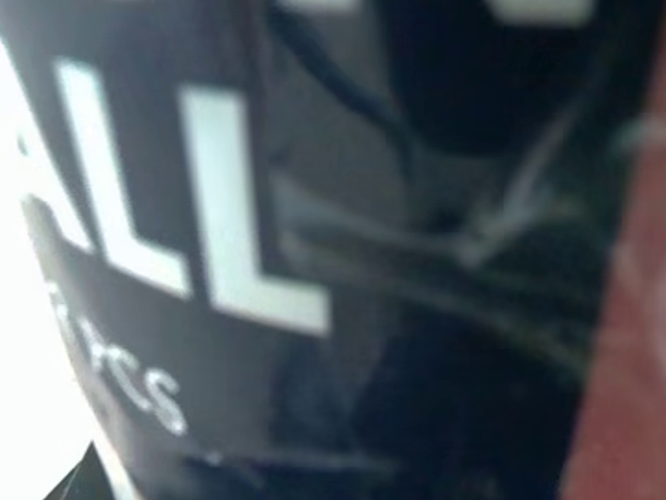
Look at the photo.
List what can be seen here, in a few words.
dark glossy surface, pale lettering, red area, bright background
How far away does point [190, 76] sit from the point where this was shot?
Approximately 3.9 cm.
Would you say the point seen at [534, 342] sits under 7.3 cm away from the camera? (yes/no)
Yes.
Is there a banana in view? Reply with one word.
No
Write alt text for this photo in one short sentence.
A blurry close-up of a dark, curved, shiny surface with pale lettering and a red area at the right.
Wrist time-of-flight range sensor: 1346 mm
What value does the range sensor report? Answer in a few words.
1346 mm
